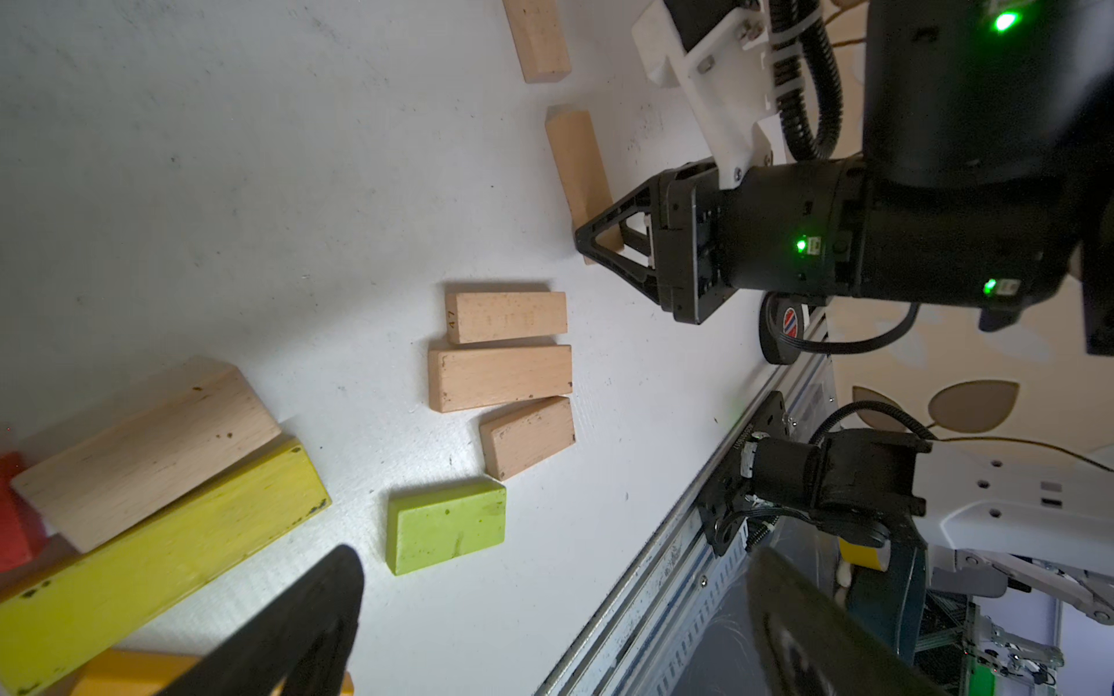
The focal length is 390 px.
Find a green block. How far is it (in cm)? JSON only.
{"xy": [445, 526], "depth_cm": 19.4}
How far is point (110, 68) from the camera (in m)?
0.13
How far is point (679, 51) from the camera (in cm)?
16.9
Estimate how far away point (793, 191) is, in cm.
17.6
